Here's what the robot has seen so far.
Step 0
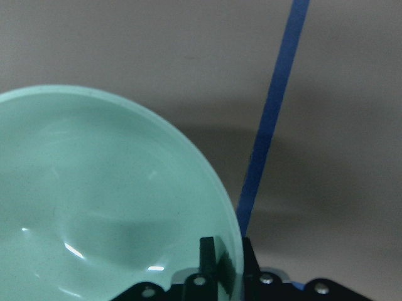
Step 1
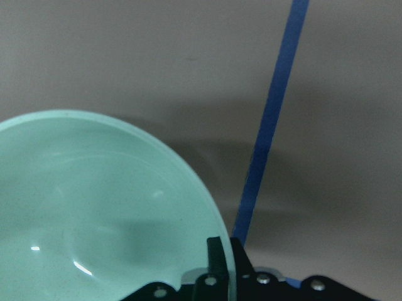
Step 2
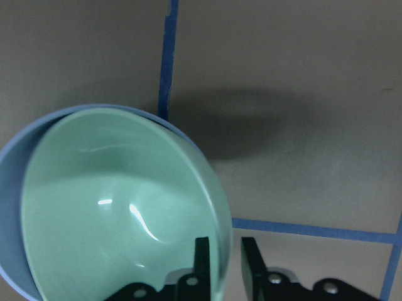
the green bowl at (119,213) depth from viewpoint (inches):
9.6
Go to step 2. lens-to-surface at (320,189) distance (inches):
10.6
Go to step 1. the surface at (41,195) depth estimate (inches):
6.8
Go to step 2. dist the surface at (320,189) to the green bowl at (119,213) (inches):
7.2
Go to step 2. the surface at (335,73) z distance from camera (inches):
9.9
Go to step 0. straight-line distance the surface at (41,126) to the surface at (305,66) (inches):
5.9
